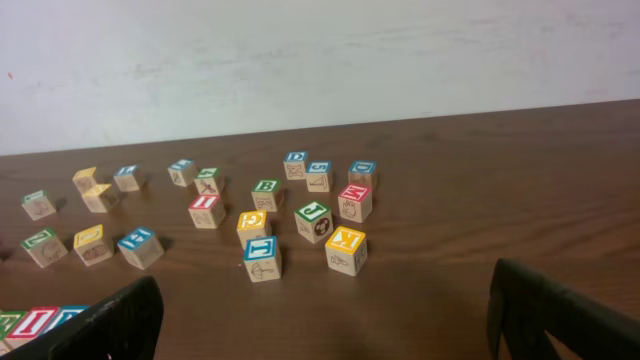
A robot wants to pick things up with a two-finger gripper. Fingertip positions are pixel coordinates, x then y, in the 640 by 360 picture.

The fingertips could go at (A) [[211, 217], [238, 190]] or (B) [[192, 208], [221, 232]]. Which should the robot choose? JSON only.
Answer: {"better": "B", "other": "finger_hits_object"}

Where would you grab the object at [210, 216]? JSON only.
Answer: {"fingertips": [[194, 237], [231, 200]]}

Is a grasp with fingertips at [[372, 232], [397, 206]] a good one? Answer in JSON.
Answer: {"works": false, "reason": "misses"}

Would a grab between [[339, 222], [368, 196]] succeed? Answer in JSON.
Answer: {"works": true}

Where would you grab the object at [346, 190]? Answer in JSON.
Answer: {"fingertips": [[338, 221], [374, 198]]}

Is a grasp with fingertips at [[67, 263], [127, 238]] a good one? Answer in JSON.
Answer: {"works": true}

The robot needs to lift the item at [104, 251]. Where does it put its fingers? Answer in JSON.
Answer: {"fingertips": [[74, 260], [122, 240]]}

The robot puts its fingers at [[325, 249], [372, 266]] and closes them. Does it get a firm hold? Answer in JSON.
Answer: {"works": true}

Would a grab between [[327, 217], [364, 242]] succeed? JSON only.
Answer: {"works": false, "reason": "finger_hits_object"}

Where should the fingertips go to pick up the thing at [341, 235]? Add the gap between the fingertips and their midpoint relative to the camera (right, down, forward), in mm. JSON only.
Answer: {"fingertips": [[316, 246], [377, 277]], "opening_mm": 73, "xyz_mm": [27, 80, 315]}

